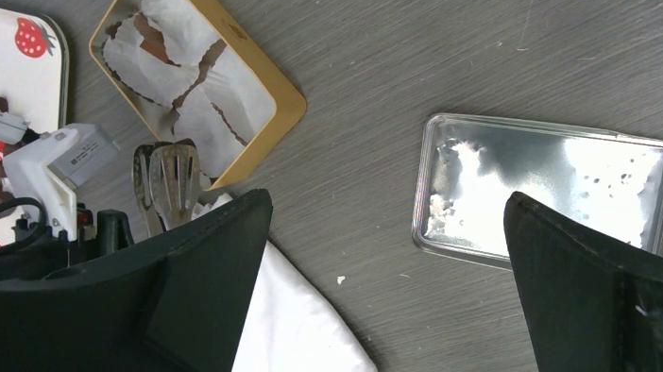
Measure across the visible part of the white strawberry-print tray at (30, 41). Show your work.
Real size ≈ 13.1 cm
Opposite edges: (32, 15), (32, 128)
Apparent size = 128 - 15 = 113 px
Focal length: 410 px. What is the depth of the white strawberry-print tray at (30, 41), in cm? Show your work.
Distance from the camera = focal length * real size / apparent size = 410 * 13.1 / 113 = 47.5 cm
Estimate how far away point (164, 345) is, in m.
0.082
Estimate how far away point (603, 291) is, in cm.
8.0
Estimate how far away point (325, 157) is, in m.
0.383
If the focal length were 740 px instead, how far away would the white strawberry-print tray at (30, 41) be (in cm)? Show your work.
Distance from the camera = focal length * real size / apparent size = 740 * 13.1 / 113 = 85.8 cm
